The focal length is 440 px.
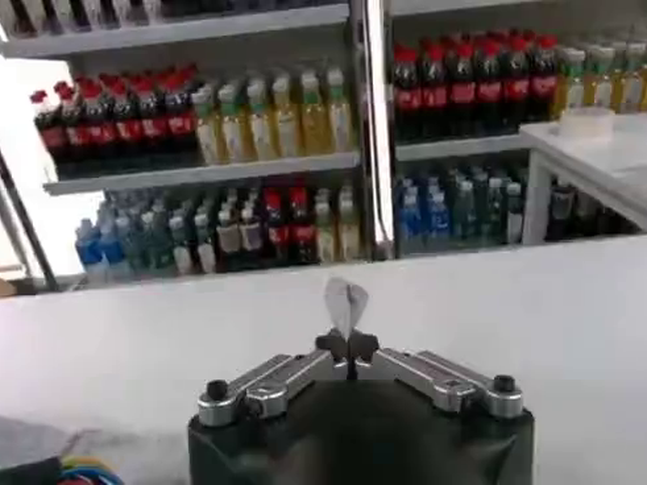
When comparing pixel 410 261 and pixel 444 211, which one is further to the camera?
pixel 444 211

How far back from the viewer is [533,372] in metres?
0.316

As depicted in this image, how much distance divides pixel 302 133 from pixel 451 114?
404 mm

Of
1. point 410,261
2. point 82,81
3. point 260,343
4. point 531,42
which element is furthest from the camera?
point 82,81

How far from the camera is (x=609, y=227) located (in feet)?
4.053

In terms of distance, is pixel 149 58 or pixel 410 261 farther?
pixel 149 58

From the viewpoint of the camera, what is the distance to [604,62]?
1.088 meters

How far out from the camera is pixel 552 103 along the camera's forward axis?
1.147 m

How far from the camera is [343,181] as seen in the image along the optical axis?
1418 millimetres

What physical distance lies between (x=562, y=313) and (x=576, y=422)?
123mm

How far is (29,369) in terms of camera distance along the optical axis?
383 mm

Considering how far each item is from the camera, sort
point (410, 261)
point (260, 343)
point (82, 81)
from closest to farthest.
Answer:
1. point (260, 343)
2. point (410, 261)
3. point (82, 81)

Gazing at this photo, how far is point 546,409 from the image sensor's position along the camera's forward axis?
0.939 ft

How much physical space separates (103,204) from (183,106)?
54.5cm

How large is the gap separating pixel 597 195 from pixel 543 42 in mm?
569

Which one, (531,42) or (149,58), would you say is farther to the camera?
(149,58)

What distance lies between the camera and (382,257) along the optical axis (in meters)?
1.206

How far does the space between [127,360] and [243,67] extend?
1243mm

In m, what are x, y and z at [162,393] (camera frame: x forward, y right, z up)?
(0.339, -0.125, -0.117)

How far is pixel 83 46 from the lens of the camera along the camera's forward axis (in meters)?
1.094

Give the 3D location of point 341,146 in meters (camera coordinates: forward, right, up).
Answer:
(1.185, 0.051, 0.258)

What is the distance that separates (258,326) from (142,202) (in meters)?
1.135

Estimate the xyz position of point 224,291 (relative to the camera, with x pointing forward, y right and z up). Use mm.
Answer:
(466, -105, -53)
